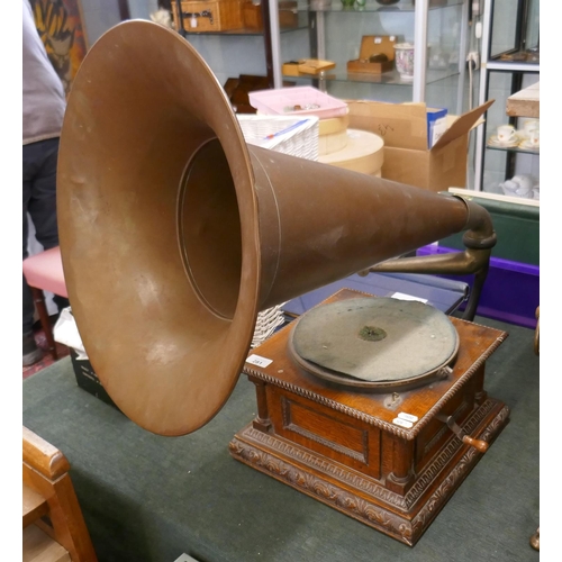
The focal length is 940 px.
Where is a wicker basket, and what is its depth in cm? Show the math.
Location: (284, 144)
Edge pixels: (260, 344), (282, 117)
Size in the image = √((282 - 260)² + (344 - 117)²) = 228 px
Actual size ≈ 49.2 cm
Distance from the camera = focal length · actual size / size in the image = 940 · 49.2 / 228 = 202.8 cm
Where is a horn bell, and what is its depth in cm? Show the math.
Location: (199, 226)
Edge pixels: (78, 74), (263, 307)
Size in the image = √((263 - 78)² + (307 - 74)²) = 298 px
Actual size ≈ 46.6 cm
Distance from the camera = focal length · actual size / size in the image = 940 · 46.6 / 298 = 147.0 cm
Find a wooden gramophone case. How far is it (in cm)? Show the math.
Location: (371, 433)
Edge pixels: (236, 435), (497, 433)
Size in the image = √((497 - 236)² + (435 - 433)²) = 261 px
Actual size ≈ 44.1 cm
Distance from the camera = focal length · actual size / size in the image = 940 · 44.1 / 261 = 158.8 cm
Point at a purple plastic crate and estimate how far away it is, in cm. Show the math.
Location: (504, 289)
Edge pixels: (424, 246), (535, 307)
Size in the image = √((535 - 424)² + (307 - 246)²) = 127 px
Actual size ≈ 27.2 cm
Distance from the camera = focal length · actual size / size in the image = 940 · 27.2 / 127 = 201.3 cm
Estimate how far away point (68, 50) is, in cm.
354.9
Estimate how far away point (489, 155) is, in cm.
343.4
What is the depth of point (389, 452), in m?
1.525
